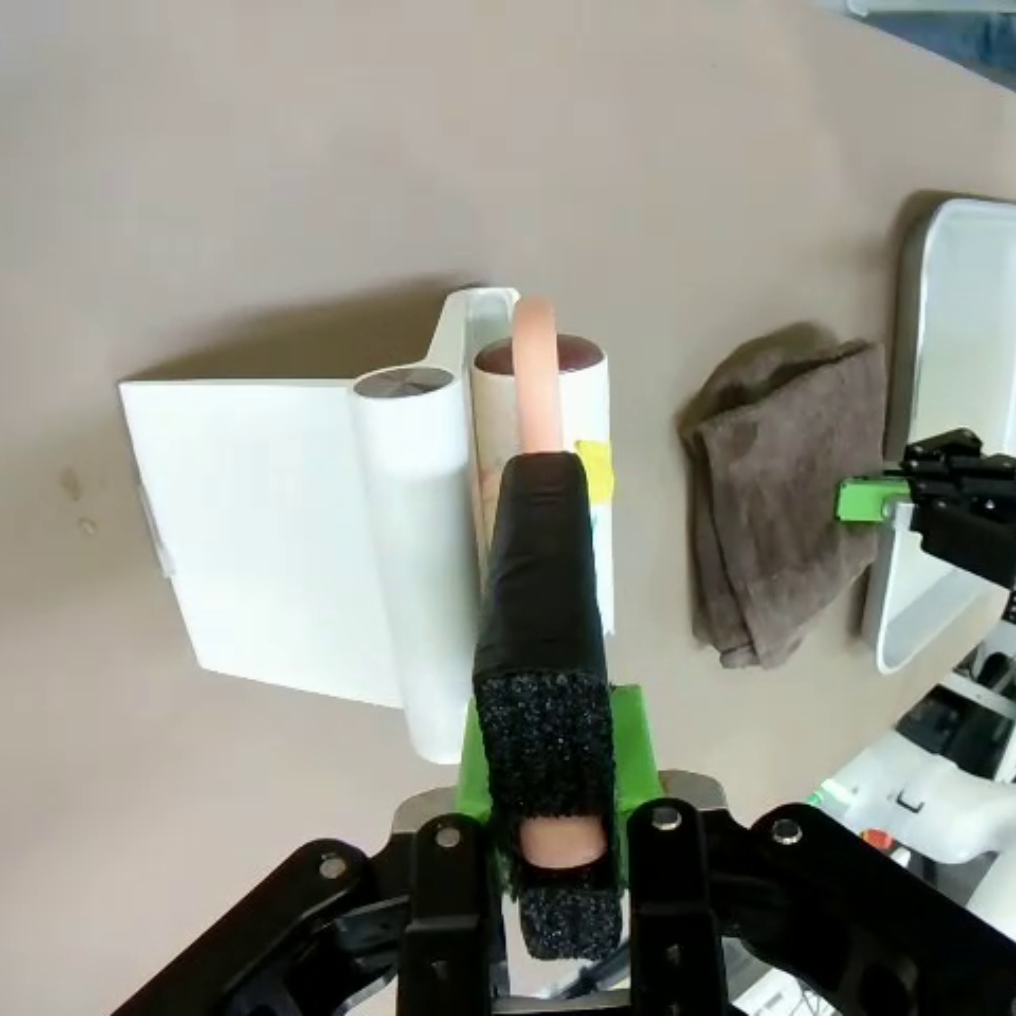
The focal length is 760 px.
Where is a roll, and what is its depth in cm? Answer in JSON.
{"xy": [409, 411], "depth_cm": 15.7}
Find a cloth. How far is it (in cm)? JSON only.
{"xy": [782, 422], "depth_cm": 35.6}
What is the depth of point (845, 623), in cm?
54.5
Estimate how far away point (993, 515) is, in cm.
33.9
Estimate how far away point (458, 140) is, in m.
0.235
